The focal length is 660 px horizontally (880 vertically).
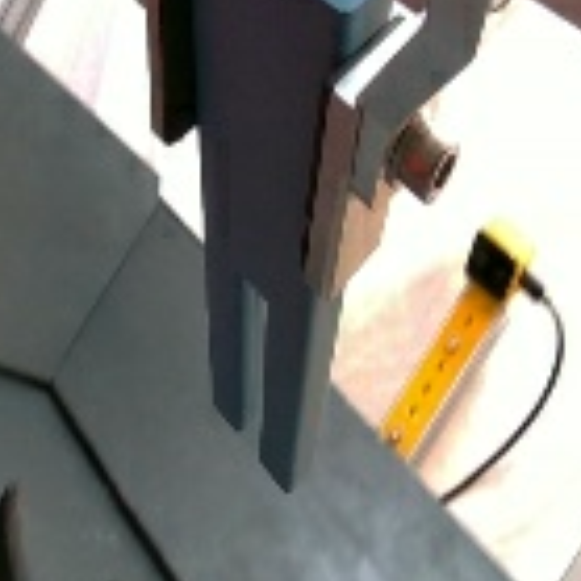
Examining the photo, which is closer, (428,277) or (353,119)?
(353,119)

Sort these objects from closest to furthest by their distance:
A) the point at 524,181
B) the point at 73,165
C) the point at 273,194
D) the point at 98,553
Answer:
the point at 273,194 → the point at 98,553 → the point at 73,165 → the point at 524,181

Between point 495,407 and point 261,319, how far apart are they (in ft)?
1.598

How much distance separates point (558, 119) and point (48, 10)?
2.413 ft

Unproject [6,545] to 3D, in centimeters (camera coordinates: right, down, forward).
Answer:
(-10.4, 7.0, 22.9)

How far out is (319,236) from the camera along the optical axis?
128mm

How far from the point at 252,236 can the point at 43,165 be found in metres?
0.437

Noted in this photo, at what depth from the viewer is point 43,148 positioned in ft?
1.777

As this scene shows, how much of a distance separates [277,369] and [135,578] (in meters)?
0.297

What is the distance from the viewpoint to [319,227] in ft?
0.417

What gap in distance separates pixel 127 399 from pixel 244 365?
0.353m

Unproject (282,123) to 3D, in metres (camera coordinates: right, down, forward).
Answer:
(-0.002, -0.025, 0.132)

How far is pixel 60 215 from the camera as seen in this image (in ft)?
1.820

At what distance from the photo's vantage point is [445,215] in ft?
2.246

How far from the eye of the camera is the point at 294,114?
0.127 meters

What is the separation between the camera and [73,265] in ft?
1.851

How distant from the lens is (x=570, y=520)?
1.908ft

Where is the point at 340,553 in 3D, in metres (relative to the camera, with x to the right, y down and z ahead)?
(0.036, 0.145, 0.484)

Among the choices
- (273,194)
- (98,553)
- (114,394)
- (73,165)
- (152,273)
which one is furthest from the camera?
(152,273)

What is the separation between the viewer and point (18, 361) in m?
0.499

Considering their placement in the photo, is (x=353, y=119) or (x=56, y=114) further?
(x=56, y=114)

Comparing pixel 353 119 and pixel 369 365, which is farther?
pixel 369 365

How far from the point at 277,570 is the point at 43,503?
168 mm
